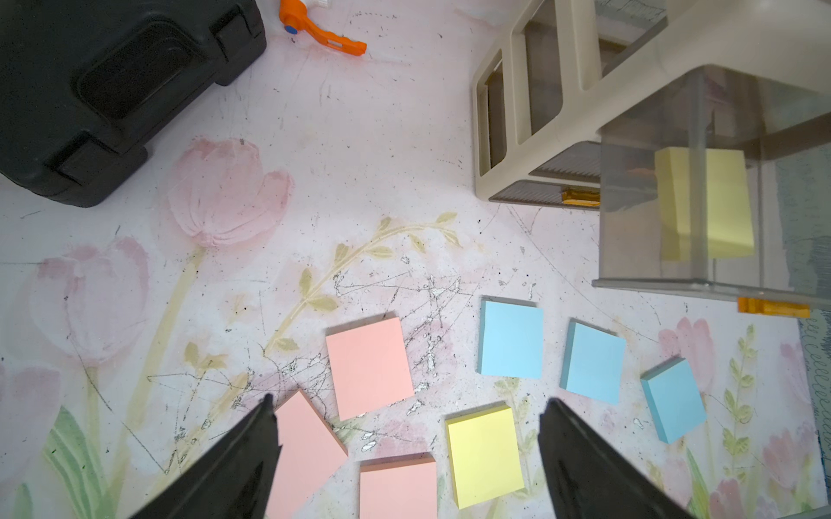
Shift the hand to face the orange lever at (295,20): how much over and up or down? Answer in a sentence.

In the plane at right angles to the fingers, the tool must move to align with the orange lever at (295,20) by 4.8 in left and 6.1 in up.

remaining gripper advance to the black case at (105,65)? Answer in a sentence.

The remaining forward travel before the fingers are even with the black case at (105,65) is 8.2 in.

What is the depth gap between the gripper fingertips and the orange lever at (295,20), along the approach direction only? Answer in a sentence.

In the pointing direction, the distance still to close between the jaws and the orange lever at (295,20) is 12.7 in.

